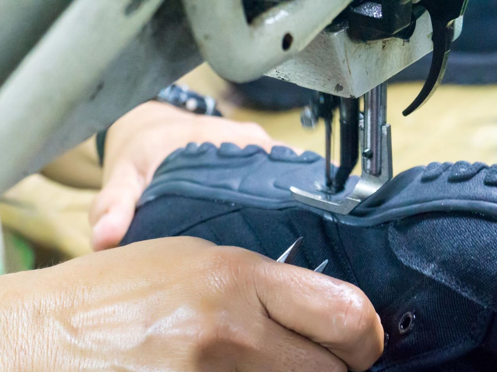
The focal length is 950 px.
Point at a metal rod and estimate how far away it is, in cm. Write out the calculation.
Pixel: (374, 128)
Edge pixels: (371, 175), (378, 85)
Span in the image = sqrt((378 - 371)^2 + (175 - 85)^2) = 90 px
Physical span ≈ 3.8 cm
Distance from the camera = focal length * physical span / span in the image = 950 * 3.8 / 90 = 40.1 cm
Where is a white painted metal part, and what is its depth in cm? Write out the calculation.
Pixel: (354, 60)
Edge pixels: (267, 74), (432, 44)
Span in the image = sqrt((432 - 267)^2 + (74 - 44)^2) = 168 px
Physical span ≈ 6.2 cm
Distance from the camera = focal length * physical span / span in the image = 950 * 6.2 / 168 = 35.1 cm
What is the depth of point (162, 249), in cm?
39.8
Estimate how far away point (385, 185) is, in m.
0.412
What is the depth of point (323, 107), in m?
0.413
